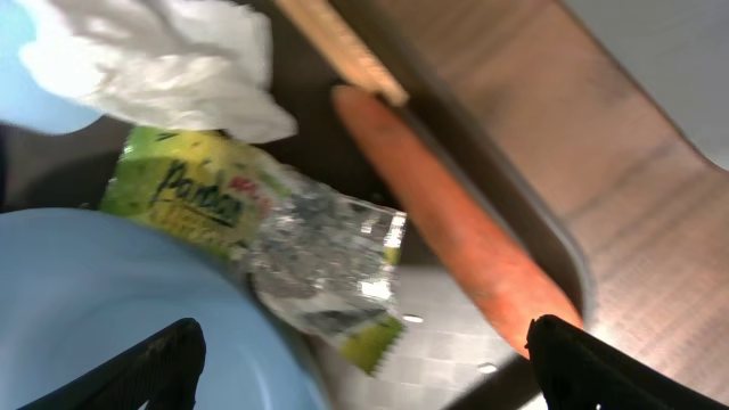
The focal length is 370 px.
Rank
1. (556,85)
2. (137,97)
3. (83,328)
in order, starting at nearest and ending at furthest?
(137,97) < (556,85) < (83,328)

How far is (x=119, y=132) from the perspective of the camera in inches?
6.82

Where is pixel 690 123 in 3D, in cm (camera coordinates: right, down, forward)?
(12.9, -3.3, 14.6)

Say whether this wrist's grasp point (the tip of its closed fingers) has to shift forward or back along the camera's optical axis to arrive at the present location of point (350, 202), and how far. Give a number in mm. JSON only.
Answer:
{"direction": "forward", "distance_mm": 59}

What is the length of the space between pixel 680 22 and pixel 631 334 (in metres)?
0.13

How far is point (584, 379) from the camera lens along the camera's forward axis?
74 millimetres

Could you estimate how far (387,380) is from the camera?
0.17m

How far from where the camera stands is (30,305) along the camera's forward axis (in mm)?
178

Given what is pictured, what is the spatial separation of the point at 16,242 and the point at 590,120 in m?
0.24

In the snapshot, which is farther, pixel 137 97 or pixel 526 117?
pixel 526 117

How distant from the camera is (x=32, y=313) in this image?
0.592ft

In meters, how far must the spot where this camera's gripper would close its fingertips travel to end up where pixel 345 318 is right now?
0.02

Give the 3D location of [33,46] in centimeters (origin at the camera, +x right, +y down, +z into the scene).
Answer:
(-10.9, -5.2, 11.9)

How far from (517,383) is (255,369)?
0.12 meters

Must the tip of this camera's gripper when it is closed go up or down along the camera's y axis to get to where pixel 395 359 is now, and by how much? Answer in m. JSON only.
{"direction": "down", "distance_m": 0.035}

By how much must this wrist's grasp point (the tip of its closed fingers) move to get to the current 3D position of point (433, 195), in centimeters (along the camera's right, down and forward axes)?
(2.6, -3.8, 4.3)

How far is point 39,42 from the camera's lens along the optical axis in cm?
11.8

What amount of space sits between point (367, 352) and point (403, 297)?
55mm

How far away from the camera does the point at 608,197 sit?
0.514ft

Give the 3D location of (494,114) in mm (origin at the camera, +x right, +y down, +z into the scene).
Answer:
(55, -39, 160)

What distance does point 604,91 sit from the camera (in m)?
0.15

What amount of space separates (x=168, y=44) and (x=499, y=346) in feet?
0.61

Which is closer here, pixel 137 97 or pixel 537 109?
pixel 137 97

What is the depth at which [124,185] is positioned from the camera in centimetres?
16.1

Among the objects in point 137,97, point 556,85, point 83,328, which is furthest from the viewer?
point 83,328

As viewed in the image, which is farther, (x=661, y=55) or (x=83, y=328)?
(x=83, y=328)

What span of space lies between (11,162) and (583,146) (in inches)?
10.52
